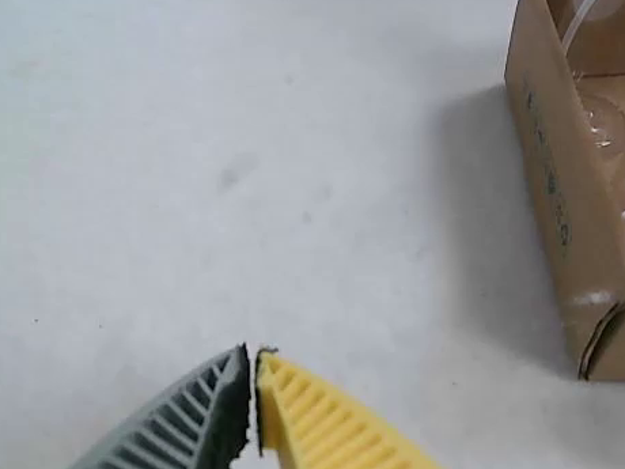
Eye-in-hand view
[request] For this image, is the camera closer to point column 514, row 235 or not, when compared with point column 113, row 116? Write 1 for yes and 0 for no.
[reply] 1
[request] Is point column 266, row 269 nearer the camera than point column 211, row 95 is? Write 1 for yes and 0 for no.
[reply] 1
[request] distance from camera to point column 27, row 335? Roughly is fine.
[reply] 11 in
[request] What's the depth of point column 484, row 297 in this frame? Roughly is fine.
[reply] 11 in
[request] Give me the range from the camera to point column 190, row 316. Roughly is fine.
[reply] 11 in
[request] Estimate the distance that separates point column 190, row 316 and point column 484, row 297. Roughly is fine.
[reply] 5 in
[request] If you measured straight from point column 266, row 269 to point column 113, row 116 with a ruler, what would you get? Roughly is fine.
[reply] 6 in
